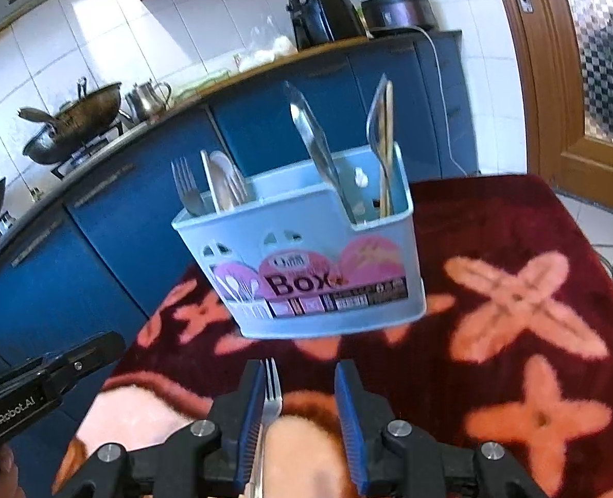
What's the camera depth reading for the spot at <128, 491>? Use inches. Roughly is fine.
2 inches
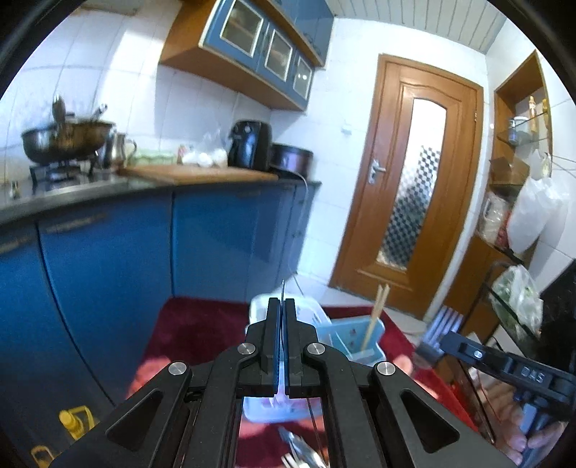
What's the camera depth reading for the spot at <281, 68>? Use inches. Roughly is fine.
40 inches
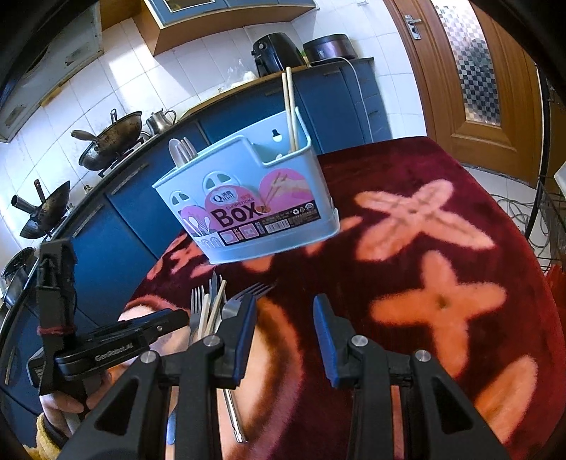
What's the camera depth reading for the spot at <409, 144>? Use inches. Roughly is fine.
13 inches
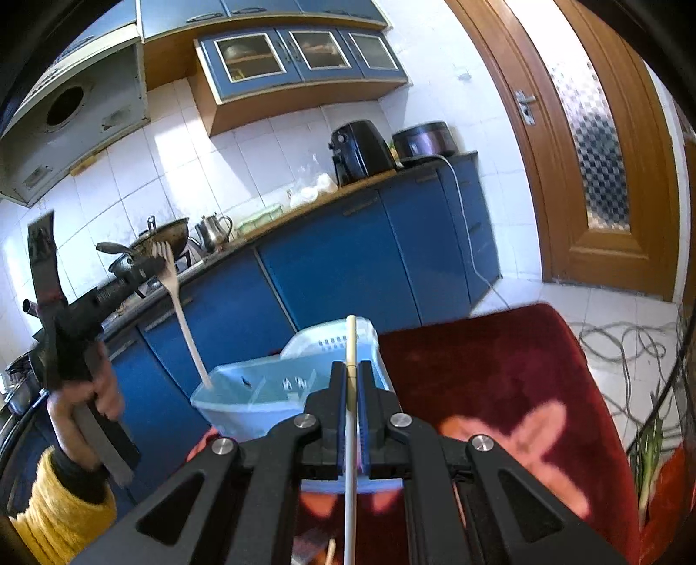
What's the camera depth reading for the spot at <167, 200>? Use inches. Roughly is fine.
35 inches
